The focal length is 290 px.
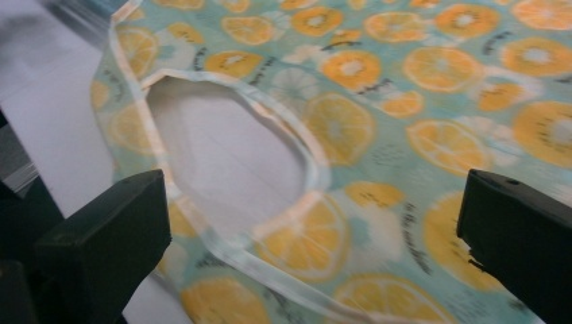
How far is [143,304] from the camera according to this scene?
0.527 ft

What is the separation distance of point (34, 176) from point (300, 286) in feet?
0.75

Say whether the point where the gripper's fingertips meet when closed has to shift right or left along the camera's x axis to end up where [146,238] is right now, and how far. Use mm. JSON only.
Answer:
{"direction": "left", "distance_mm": 45}

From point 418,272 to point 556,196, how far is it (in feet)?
0.29

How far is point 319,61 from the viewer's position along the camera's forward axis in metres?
0.24

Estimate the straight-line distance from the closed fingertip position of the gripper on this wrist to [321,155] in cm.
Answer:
7.8

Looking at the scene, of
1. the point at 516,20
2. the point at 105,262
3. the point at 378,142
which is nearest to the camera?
the point at 105,262

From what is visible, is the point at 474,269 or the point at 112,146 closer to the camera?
the point at 474,269

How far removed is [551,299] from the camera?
0.06 meters

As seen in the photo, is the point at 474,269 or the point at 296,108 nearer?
the point at 474,269

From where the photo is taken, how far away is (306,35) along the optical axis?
0.26m

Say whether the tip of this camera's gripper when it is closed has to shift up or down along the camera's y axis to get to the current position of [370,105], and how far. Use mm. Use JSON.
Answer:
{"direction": "up", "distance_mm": 43}

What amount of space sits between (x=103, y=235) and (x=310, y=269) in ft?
0.29

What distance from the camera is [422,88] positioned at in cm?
20.8

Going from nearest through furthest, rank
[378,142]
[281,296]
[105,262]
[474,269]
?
[105,262], [281,296], [474,269], [378,142]

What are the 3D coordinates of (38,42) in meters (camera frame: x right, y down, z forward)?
(-0.283, -0.137, 0.334)

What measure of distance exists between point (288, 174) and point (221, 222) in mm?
51

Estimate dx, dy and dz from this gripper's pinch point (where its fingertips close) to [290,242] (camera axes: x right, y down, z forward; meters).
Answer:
(-0.007, 0.029, 0.018)

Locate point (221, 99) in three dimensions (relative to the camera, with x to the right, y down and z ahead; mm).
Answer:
(-52, -51, 238)

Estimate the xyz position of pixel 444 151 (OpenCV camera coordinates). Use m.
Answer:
(0.094, -0.006, 0.172)

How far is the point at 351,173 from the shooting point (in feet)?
0.58

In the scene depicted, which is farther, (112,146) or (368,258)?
(112,146)

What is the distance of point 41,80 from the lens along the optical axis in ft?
0.96

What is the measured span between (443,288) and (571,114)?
0.462 feet

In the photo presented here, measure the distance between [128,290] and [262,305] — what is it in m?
0.06

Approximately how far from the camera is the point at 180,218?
0.14 meters

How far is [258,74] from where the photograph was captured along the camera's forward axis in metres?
0.22
